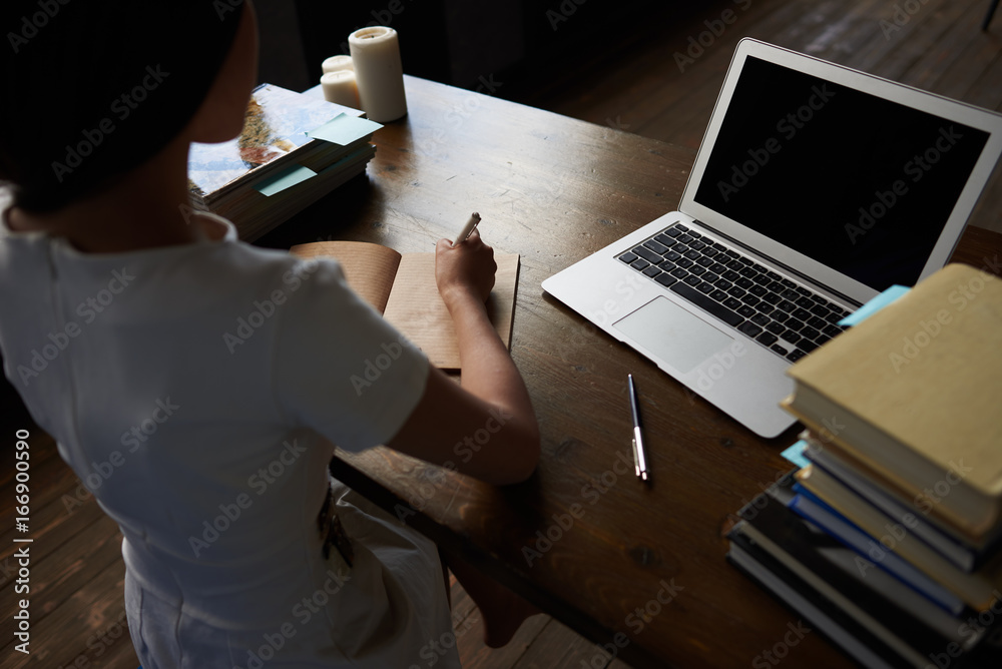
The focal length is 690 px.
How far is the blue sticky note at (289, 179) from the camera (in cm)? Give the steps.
Opposite edges: (258, 192), (309, 168)
Actual size ≈ 8.7 cm
Size in pixels = √((309 - 258)² + (192 - 168)²) = 56 px
Depth = focal length · actual size / size in pixels = 690 · 8.7 / 56 = 107.2 cm
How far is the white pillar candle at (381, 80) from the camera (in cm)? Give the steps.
Opposite edges: (371, 27), (386, 123)
Actual size ≈ 18.3 cm
Size in pixels = √((386 - 371)² + (123 - 27)²) = 97 px
Depth = focal length · actual size / size in pixels = 690 · 18.3 / 97 = 130.2 cm
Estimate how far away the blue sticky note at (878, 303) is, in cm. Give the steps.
Opposite edges: (841, 326), (904, 286)
Actual size ≈ 6.0 cm
Size in pixels = √((904 - 841)² + (326 - 286)²) = 75 px
Depth = focal length · actual size / size in pixels = 690 · 6.0 / 75 = 55.2 cm
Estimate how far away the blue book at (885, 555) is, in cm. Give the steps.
Opposite edges: (793, 495), (960, 614)
Actual size ≈ 15.6 cm
Size in pixels = √((960 - 793)² + (614 - 495)²) = 205 px
Depth = focal length · actual size / size in pixels = 690 · 15.6 / 205 = 52.5 cm
